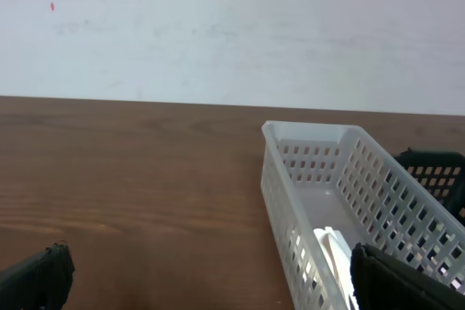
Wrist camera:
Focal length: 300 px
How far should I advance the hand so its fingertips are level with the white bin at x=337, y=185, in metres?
Approx. 0.260 m
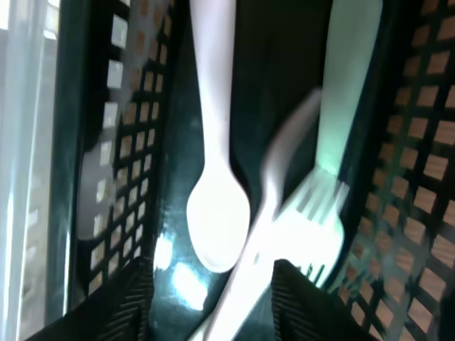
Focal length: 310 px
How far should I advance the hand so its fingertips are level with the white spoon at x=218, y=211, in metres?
Approx. 0.070 m
